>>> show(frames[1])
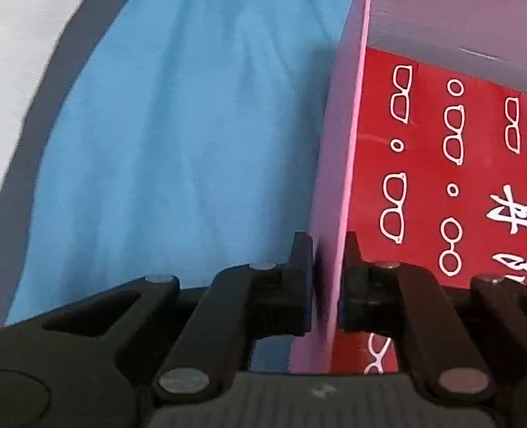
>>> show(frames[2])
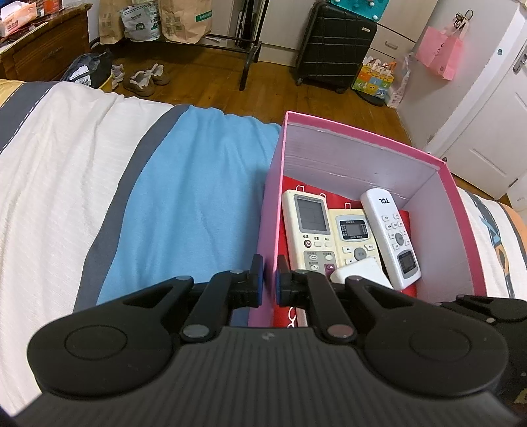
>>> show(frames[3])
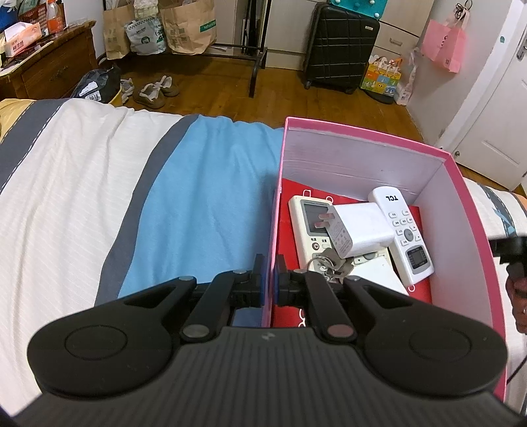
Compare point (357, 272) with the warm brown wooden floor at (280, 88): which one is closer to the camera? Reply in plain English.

I'd say point (357, 272).

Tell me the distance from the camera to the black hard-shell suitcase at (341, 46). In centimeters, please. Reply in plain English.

Approximately 110.7cm.

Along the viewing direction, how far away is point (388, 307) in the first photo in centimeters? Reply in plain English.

The camera is 9.7cm from point (388, 307) in the first photo.

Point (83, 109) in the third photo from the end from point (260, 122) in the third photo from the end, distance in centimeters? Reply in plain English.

approx 10.3cm

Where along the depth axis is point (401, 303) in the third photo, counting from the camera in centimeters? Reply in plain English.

It's roughly 7.2cm from the lens.

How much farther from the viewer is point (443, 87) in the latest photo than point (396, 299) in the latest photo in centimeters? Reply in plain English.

About 96.2cm.

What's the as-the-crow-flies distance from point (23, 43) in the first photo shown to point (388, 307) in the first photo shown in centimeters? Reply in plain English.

About 28.4cm, straight-line.

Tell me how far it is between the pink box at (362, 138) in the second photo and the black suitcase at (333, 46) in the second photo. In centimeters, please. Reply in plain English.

It's about 122.6cm.

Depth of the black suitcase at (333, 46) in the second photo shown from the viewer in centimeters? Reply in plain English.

111.9cm or so.

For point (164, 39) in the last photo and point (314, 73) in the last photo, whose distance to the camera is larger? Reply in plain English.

point (314, 73) in the last photo

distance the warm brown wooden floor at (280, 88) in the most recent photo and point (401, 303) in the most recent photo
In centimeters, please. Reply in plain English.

About 141.3cm.

